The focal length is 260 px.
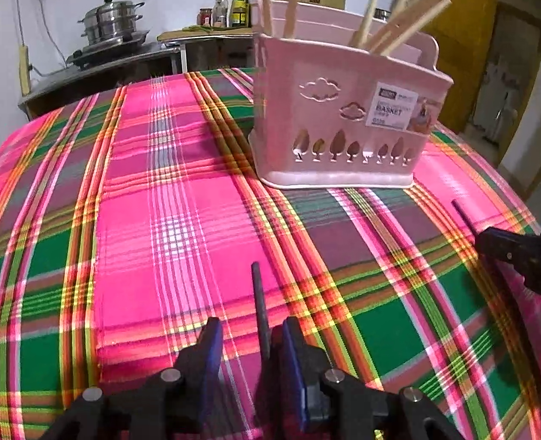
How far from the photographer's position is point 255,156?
22.0 centimetres

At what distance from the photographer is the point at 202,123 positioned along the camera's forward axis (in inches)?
10.58

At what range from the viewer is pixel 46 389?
7.8cm

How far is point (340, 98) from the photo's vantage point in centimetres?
15.4

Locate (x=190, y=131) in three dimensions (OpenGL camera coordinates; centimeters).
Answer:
(-8.1, 9.3, -25.4)

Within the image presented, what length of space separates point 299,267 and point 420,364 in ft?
0.299

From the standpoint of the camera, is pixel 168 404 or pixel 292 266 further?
pixel 292 266

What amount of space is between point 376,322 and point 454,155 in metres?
0.301

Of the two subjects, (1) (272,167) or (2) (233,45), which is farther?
(2) (233,45)

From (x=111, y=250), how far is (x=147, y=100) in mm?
279

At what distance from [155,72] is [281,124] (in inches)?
40.79

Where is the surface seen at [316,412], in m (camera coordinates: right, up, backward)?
(0.015, -0.055, -0.061)

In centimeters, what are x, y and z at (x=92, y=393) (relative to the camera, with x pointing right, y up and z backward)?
(-5.4, -5.1, -5.3)

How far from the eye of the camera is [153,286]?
131 millimetres

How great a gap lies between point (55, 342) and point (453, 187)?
361mm

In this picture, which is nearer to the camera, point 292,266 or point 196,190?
point 292,266

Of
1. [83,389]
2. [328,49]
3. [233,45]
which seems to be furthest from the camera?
[233,45]

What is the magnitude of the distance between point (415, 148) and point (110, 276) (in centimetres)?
24.3

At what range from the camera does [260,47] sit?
148mm

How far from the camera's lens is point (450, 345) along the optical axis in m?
0.118

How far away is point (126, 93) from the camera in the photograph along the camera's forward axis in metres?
0.364

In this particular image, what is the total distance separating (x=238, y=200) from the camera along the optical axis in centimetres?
18.4

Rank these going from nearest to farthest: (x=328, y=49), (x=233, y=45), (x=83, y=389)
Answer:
(x=83, y=389) → (x=328, y=49) → (x=233, y=45)
